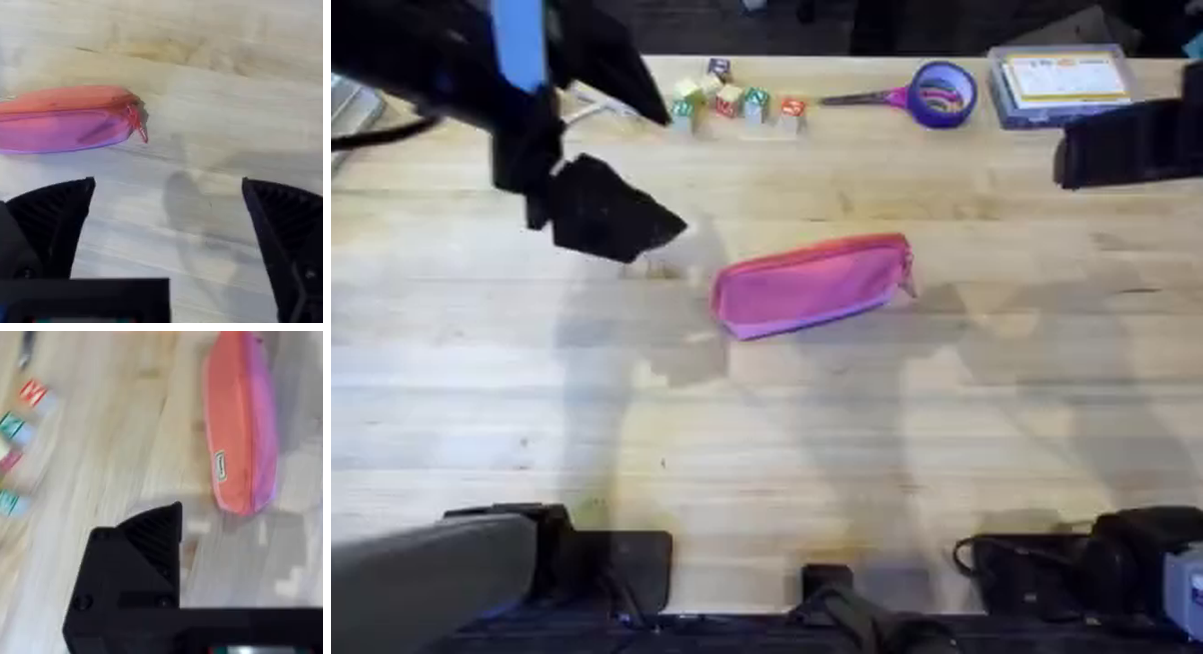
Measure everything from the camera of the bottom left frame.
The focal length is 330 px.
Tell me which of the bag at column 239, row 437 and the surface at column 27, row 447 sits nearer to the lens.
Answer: Should be the bag at column 239, row 437.
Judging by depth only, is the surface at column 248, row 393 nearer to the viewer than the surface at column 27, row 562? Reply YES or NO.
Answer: YES
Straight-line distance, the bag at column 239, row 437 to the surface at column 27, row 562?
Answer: My estimate is 12.9 in.
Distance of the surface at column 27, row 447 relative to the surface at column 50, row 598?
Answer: About 8.5 in, straight-line.
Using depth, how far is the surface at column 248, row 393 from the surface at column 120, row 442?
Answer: About 7.5 in, straight-line.
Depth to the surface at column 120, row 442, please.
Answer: Estimated at 18.3 in.
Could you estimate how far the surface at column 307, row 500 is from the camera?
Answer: Approximately 16.5 in.
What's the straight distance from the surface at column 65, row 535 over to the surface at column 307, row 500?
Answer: I'd say 13.0 in.
